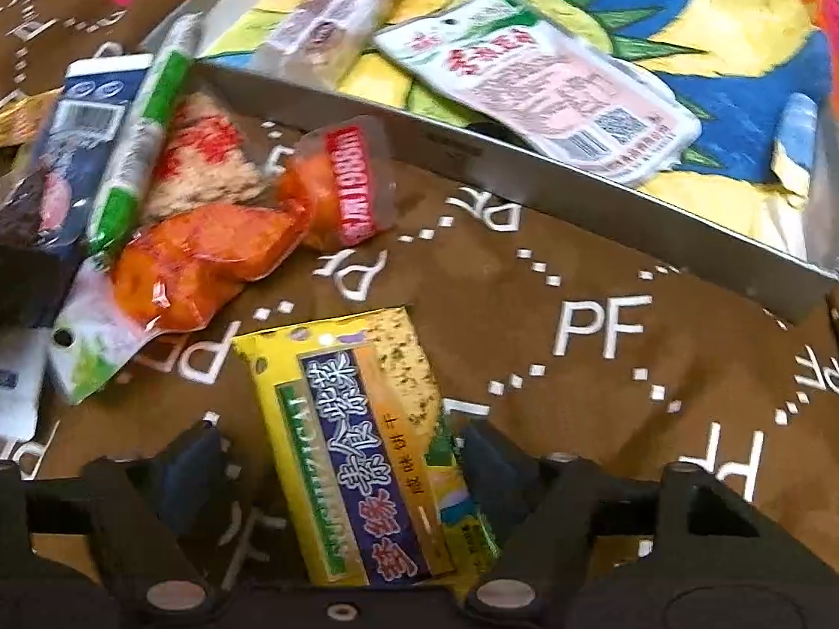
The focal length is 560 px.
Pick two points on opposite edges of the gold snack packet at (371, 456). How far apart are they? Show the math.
Physical size ≈ 4.9 cm
Opposite edges: (282, 486), (448, 432)
Apparent size = √((448 - 282)² + (486 - 432)²) = 175 px
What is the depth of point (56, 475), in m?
0.164
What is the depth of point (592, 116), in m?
0.242
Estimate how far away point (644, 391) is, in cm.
15.7
